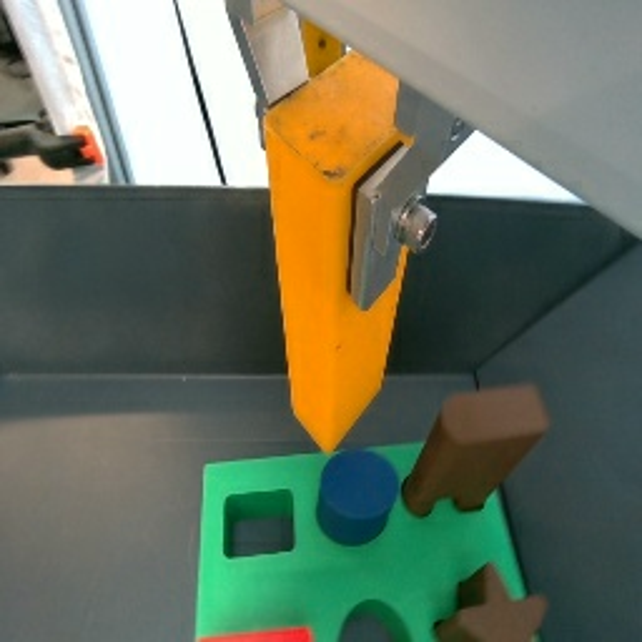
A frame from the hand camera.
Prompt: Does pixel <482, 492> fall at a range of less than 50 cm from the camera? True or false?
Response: true

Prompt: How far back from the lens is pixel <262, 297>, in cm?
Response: Close to 36.3 cm.

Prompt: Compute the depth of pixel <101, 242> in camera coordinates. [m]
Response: 0.330 m or so.

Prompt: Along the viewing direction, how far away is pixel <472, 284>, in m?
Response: Close to 0.363 m.

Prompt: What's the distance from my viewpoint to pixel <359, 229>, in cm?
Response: Its depth is about 12.6 cm.

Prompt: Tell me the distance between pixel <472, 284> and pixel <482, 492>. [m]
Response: It's about 0.146 m.

